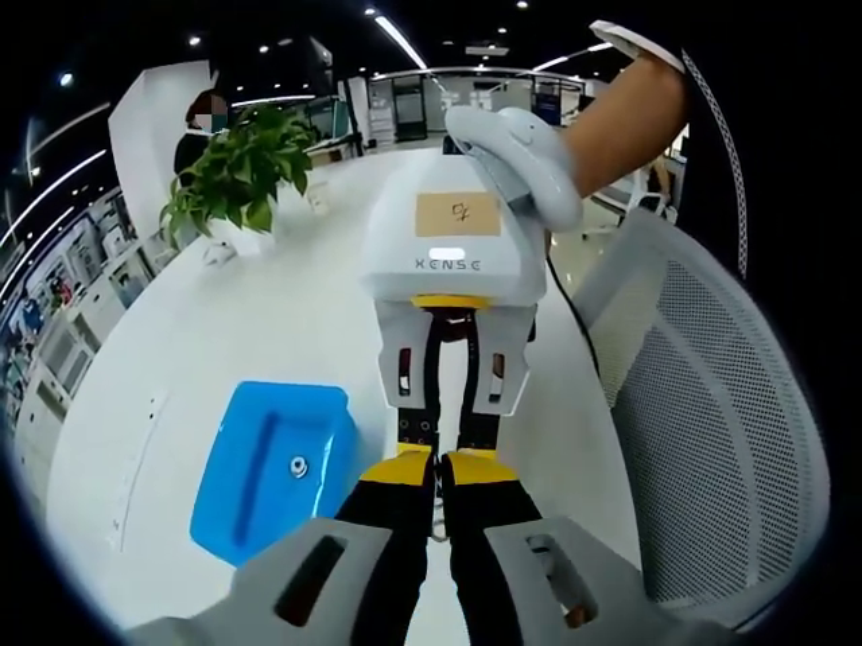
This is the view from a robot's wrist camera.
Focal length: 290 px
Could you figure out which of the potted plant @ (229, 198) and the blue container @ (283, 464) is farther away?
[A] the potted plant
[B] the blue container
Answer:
[A]
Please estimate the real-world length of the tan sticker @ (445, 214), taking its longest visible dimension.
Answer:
26 mm
